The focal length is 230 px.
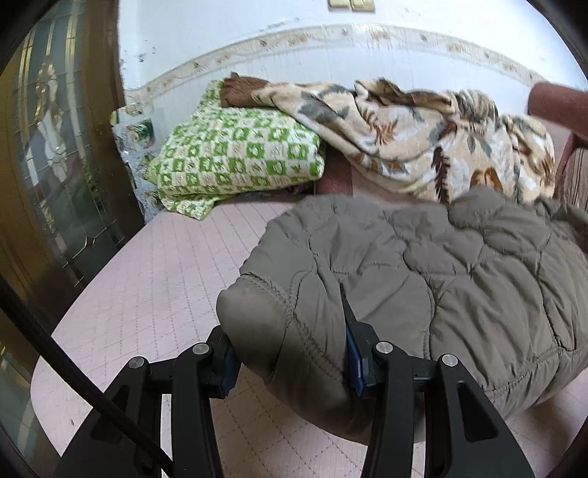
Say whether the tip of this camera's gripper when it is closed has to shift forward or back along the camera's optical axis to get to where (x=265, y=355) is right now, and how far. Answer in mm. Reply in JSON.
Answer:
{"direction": "back", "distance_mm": 47}

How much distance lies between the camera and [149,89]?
2.371 feet

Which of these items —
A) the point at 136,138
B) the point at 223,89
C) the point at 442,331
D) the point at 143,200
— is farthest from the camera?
the point at 143,200

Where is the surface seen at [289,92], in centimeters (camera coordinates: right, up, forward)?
(-0.9, 37.2, 46.0)

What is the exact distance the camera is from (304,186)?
2.013 feet

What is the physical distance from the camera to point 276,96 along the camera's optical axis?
1.532ft

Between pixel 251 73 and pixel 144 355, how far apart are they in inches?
35.66

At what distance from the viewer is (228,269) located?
39.4 cm

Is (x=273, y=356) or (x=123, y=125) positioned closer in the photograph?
(x=273, y=356)

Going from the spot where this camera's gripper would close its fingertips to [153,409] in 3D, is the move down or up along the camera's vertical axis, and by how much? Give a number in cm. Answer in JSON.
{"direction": "down", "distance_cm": 1.9}

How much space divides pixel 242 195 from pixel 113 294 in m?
0.437

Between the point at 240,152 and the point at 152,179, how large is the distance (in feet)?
1.194

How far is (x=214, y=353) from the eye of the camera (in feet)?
0.243

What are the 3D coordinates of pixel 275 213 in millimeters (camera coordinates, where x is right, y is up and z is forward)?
(-42, 77, 541)

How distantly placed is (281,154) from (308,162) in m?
0.060

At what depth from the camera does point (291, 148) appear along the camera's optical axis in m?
0.447

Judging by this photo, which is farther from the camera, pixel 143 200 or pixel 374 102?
pixel 143 200

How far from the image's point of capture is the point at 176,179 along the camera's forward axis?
1.781 feet

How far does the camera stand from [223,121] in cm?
50.9

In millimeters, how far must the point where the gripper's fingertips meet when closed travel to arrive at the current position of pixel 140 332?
296

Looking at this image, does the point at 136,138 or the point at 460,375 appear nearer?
the point at 460,375

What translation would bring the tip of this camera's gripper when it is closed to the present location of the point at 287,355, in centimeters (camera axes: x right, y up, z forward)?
(-0.2, -1.0, -4.7)

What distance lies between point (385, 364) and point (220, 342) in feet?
0.205

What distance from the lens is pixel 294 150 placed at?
446mm

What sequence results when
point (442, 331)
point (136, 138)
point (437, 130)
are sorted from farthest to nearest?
point (136, 138) → point (437, 130) → point (442, 331)

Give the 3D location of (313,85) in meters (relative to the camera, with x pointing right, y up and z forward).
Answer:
(0.064, 0.500, 0.580)

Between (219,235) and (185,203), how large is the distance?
0.208 m
